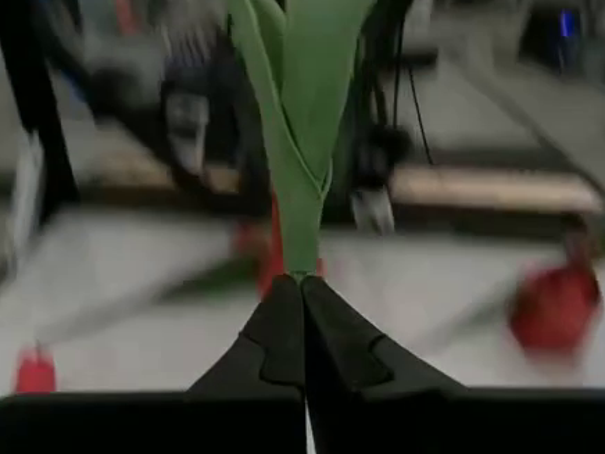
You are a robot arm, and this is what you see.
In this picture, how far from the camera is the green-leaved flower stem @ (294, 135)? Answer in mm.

Around 118 mm.

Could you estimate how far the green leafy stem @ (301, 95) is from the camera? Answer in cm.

About 12 cm from the camera.

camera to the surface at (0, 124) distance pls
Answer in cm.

It's about 256 cm away.

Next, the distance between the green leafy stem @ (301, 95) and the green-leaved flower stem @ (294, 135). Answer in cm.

Best guess: 1 cm.

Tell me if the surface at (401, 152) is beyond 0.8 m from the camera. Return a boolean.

false

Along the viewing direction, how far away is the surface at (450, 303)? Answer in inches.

Somewhere near 20 in.

